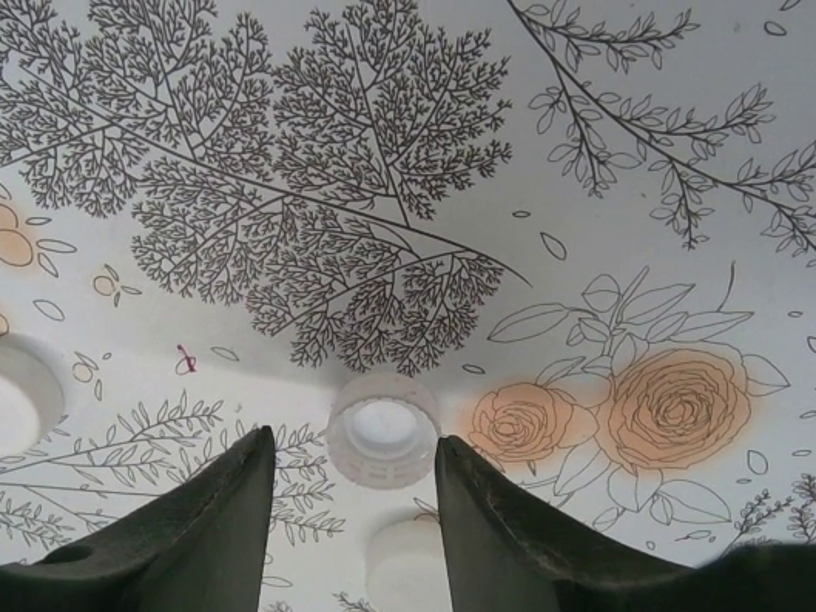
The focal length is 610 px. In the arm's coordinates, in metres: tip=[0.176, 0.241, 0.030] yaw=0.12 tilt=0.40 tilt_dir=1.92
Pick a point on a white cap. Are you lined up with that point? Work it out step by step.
White cap: at (384, 429)
Spot straight below the gripper: (357, 428)
Gap right in the image ≈ 0.007 m
Gap up in the image ≈ -0.001 m
Image right, in the arm's axes = (cos(yaw), sin(yaw)) = (cos(0.12), sin(0.12)) = (0.993, 0.120)
Image up, in the arm's axes = (-sin(yaw), cos(yaw)) = (-0.120, 0.993)
Move = gap right × image right + gap up × image up = 0.007 × (0.993, 0.120) + (-0.001) × (-0.120, 0.993) = (0.007, 0.000) m
New position = tip + move = (0.176, 0.241) + (0.007, 0.000) = (0.183, 0.241) m
Length of the move = √(0.007² + 0.000²) = 0.007 m
Lined up (within 0.02 m)? 0.007 < 0.02, so yes
